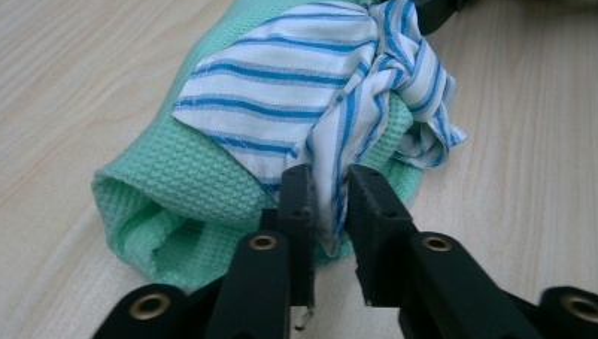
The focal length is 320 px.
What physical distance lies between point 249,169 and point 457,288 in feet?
0.211

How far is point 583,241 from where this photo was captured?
0.144m

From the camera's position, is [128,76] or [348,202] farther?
[128,76]

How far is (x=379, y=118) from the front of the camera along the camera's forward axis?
9.7cm

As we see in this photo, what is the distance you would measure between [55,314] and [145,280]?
3.4cm

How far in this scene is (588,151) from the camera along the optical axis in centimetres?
16.9

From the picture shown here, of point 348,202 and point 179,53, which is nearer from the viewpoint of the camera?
point 348,202

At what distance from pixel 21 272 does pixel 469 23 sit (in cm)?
26.4

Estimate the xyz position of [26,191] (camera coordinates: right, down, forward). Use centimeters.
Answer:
(-10.7, 0.9, 12.7)

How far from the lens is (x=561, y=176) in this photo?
159 millimetres

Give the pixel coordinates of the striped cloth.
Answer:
[297,88]

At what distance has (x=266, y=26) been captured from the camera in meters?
0.103

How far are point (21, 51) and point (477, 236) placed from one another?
0.231 meters

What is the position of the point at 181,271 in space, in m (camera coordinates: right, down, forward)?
(-0.036, 0.031, 0.099)

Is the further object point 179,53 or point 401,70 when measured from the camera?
point 179,53

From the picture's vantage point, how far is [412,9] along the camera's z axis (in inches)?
4.78

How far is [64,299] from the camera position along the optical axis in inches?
4.38

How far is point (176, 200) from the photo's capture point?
0.105 metres
